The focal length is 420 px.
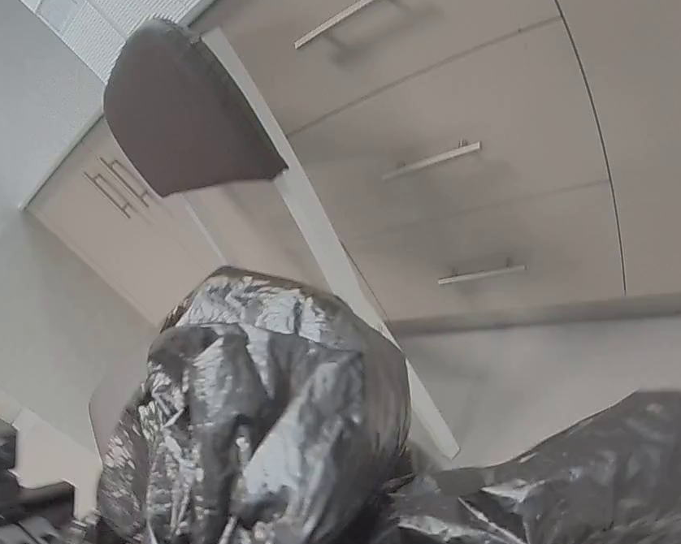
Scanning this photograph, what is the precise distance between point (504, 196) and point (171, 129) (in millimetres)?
470

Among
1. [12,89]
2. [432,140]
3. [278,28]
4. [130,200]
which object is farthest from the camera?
[12,89]

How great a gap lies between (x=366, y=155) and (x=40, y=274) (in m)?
0.931

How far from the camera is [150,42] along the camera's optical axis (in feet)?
1.174

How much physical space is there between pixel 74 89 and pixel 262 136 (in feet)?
3.785

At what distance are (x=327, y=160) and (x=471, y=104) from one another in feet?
0.761

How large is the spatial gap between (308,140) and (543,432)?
24.06 inches

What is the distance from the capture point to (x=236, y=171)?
44.4 centimetres

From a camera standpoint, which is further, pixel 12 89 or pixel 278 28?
pixel 12 89

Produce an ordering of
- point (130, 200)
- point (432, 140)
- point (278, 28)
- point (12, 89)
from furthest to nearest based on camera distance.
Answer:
point (12, 89), point (130, 200), point (432, 140), point (278, 28)

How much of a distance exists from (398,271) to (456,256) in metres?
0.114

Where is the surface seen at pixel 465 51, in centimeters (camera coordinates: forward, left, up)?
(51.5, -16.4, 26.5)

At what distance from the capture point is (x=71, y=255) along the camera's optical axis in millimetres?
1066

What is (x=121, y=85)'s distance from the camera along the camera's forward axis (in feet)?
1.540

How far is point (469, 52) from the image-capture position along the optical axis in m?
0.515

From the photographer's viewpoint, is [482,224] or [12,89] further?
[12,89]

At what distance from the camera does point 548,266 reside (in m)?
0.703

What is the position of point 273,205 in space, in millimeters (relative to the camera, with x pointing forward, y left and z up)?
(779, 118, 124)

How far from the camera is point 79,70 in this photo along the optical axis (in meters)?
1.160

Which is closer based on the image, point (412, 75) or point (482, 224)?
point (412, 75)

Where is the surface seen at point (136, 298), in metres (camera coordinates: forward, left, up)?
(1.168, 0.606, -0.068)

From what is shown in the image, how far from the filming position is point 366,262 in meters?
0.822

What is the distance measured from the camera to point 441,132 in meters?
0.603
